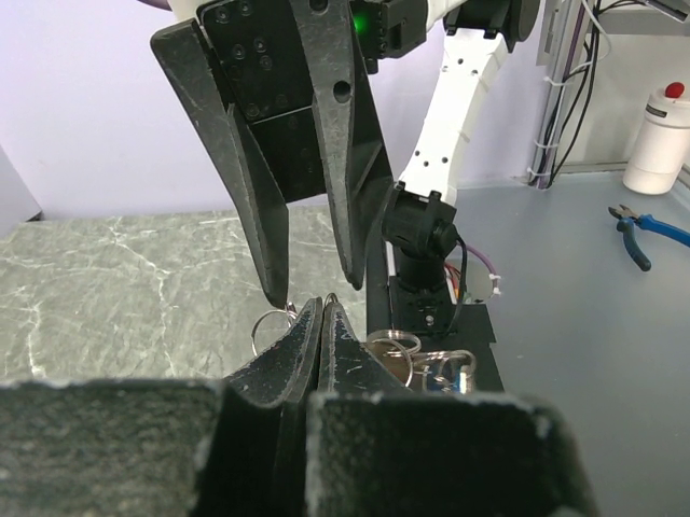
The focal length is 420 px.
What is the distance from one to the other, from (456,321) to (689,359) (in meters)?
0.258

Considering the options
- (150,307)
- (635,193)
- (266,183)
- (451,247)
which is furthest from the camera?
(635,193)

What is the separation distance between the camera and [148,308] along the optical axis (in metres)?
0.617

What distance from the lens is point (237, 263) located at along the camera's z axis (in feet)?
2.242

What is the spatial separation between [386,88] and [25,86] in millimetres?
628

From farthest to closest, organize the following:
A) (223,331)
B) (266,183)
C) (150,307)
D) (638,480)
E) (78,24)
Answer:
1. (78,24)
2. (150,307)
3. (223,331)
4. (638,480)
5. (266,183)

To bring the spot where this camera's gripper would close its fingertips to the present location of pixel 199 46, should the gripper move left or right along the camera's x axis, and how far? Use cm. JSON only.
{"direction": "left", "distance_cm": 5.1}

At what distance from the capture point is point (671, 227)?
629 mm

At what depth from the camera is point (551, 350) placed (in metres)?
0.495

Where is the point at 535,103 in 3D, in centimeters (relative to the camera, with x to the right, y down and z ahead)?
(33.4, -27.4, 72.9)

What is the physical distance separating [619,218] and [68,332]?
0.852m

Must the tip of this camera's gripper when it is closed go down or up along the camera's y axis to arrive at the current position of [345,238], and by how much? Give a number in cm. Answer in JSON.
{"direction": "up", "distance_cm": 2.6}

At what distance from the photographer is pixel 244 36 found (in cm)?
17.4

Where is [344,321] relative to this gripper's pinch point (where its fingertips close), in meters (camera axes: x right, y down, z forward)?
(0.006, 0.000, -0.026)

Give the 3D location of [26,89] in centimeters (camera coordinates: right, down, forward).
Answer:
(-55.6, -30.0, 73.1)

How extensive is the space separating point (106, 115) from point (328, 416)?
34.84 inches

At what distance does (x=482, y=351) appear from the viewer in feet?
1.649

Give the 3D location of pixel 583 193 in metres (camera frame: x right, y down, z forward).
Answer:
(0.429, -0.121, 0.747)

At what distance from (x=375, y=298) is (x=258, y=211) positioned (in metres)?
0.436

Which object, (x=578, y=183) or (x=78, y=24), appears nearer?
(x=78, y=24)

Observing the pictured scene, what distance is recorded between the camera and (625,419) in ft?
1.390

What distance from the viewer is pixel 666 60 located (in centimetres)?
76.2

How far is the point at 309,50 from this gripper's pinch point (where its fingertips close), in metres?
0.100

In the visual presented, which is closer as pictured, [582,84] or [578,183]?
[582,84]

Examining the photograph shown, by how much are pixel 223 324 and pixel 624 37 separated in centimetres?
83.4

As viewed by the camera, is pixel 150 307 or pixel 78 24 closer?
pixel 150 307

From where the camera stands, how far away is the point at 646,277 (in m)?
0.574
